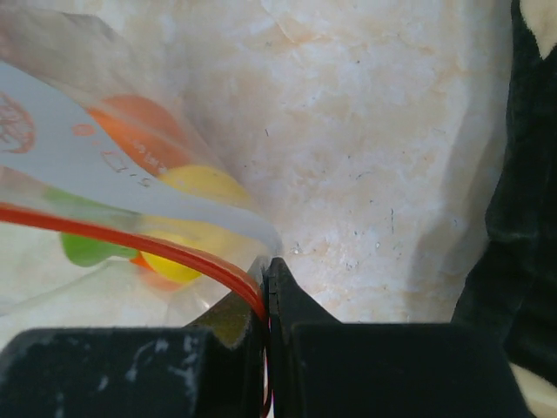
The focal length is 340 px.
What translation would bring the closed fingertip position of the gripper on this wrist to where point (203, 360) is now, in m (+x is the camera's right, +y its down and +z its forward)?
(-0.003, -0.006, -0.117)

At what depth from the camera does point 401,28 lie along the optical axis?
32.3cm

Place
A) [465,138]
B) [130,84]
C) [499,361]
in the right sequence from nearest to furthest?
[499,361] → [130,84] → [465,138]

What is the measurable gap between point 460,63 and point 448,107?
4.3 centimetres

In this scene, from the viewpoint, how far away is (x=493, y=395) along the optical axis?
3.0cm

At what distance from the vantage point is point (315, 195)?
338 mm

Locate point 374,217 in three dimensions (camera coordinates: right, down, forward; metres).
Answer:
(0.096, 0.005, 0.342)

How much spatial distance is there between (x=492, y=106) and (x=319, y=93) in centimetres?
17.2

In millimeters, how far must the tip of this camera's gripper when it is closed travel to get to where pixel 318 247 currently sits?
200

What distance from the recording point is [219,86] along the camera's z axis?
32.4cm

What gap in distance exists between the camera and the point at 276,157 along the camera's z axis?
33.3 cm

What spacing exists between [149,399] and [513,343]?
308 millimetres

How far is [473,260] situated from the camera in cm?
35.0

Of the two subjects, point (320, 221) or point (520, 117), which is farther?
point (320, 221)

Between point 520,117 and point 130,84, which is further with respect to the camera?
point 130,84

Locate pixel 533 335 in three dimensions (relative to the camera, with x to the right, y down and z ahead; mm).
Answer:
(187, 91, 247)

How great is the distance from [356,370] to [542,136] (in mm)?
302

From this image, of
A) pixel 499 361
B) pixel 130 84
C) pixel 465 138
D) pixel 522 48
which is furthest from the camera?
pixel 465 138

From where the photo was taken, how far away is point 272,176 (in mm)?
335

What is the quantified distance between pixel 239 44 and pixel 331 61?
88mm

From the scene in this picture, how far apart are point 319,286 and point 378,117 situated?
177 millimetres

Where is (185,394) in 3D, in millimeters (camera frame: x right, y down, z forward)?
(-8, 16, 30)

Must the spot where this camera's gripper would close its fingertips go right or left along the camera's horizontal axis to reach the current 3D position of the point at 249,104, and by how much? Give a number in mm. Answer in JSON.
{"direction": "left", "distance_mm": 24}

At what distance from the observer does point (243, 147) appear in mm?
331

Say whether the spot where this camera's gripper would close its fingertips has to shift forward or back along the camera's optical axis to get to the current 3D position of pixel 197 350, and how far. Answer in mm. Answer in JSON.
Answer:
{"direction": "back", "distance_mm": 117}

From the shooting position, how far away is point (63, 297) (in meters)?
0.34
